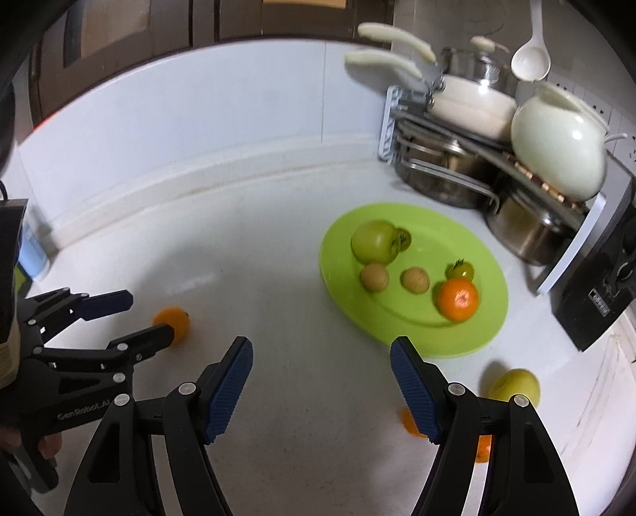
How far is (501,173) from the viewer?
30.4 centimetres

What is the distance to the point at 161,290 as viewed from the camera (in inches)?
9.15

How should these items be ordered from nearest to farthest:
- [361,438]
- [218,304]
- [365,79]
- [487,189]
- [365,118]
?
1. [361,438]
2. [218,304]
3. [487,189]
4. [365,79]
5. [365,118]

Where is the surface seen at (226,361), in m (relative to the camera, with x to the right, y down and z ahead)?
(-0.040, 0.037, 0.092)

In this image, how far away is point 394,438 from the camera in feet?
0.488

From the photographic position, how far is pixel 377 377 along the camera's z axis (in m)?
0.184

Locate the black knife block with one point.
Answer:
[600,305]

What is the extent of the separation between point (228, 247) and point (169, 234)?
0.107 meters

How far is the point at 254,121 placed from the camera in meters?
0.340

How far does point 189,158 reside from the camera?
0.336m

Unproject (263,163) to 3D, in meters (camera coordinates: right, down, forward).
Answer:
(-0.101, -0.191, 0.389)

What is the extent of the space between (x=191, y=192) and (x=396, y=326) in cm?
38.0

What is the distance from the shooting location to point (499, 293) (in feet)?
0.730

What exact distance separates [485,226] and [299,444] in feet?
1.336

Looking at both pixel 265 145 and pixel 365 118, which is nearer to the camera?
pixel 265 145

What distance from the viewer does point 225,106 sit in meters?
0.300

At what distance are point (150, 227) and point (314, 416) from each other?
34.8 cm

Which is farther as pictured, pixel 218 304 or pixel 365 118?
pixel 365 118
